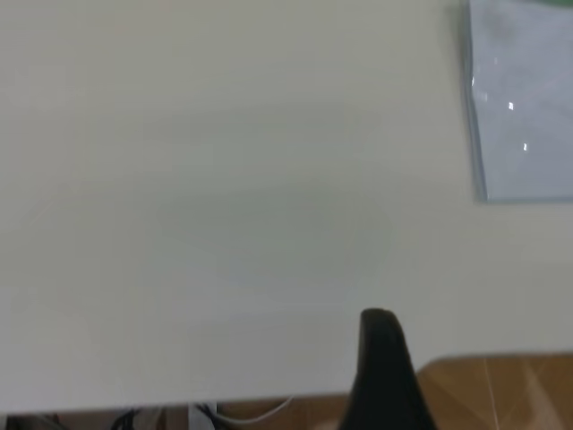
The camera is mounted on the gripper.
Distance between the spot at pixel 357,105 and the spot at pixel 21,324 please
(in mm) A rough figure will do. approximately 350 millimetres
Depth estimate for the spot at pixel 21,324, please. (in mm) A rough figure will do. approximately 447 millimetres
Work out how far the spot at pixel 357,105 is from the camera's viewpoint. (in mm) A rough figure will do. approximately 525 millimetres
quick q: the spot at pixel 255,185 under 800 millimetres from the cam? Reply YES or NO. YES
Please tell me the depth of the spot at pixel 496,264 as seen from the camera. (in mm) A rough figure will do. approximately 468 millimetres
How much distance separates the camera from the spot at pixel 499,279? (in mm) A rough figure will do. approximately 464 millimetres
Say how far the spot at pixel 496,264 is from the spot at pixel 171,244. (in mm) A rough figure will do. approximately 278 millimetres
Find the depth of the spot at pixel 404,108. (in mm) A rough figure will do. approximately 524 millimetres
